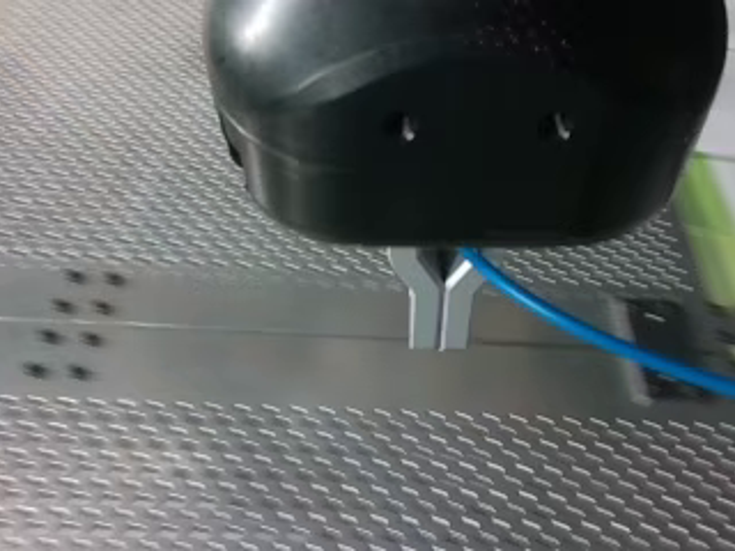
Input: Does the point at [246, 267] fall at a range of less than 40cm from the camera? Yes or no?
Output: No
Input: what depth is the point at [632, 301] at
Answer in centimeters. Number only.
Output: 58.0
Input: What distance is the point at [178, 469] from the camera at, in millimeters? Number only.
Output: 461
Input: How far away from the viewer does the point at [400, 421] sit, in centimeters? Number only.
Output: 49.5
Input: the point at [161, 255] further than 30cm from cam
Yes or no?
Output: Yes
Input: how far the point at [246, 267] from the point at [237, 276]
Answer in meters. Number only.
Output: 0.012
